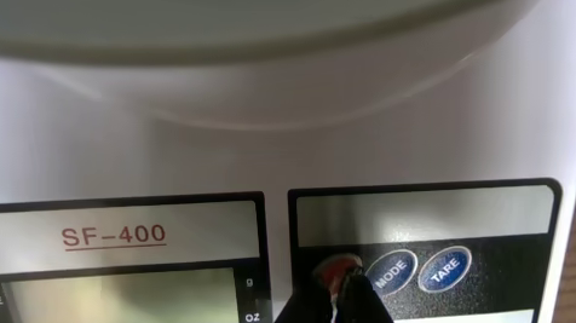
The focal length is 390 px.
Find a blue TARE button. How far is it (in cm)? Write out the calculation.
Location: (445, 269)
Endpoints: (424, 290), (466, 248)
Apparent size = sqrt((466 - 424)^2 + (290 - 248)^2) = 59 px
Actual size ≈ 1.5 cm
Distance from the camera = focal length * actual size / apparent size = 390 * 1.5 / 59 = 9.9 cm
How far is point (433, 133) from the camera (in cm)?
9.1
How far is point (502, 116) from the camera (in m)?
0.092
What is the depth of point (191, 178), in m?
0.087
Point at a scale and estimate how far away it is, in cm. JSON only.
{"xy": [243, 121], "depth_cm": 8.4}
